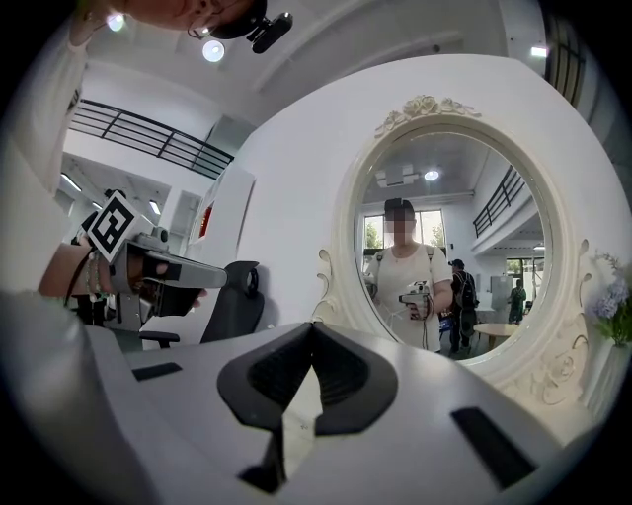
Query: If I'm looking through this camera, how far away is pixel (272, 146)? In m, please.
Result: Estimated at 1.123 m.
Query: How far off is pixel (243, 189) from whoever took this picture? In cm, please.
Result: That's 105.5 cm.
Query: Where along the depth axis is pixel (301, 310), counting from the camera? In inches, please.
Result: It's about 20.1 in away.
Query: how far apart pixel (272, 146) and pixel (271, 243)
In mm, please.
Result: Straight line: 970 mm.
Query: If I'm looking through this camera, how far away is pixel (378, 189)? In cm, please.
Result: Its depth is about 36.7 cm.
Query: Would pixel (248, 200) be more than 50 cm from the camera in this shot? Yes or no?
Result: Yes.
